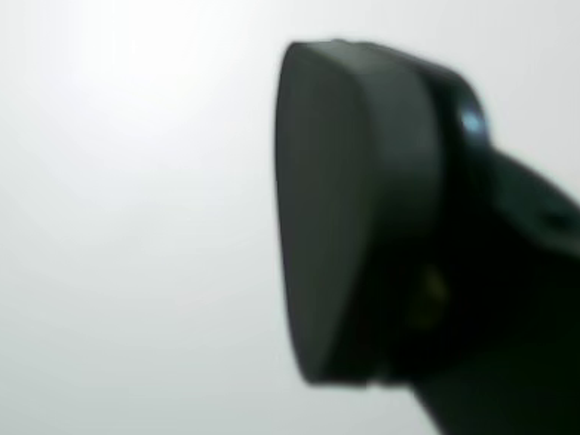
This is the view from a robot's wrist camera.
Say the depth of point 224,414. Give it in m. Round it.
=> around 0.24 metres
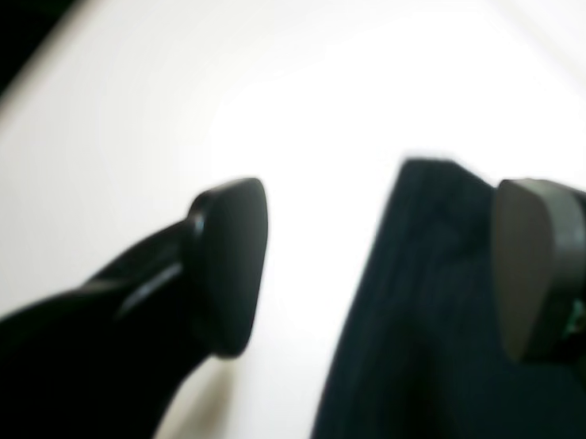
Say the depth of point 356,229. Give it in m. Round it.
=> around 0.22 metres
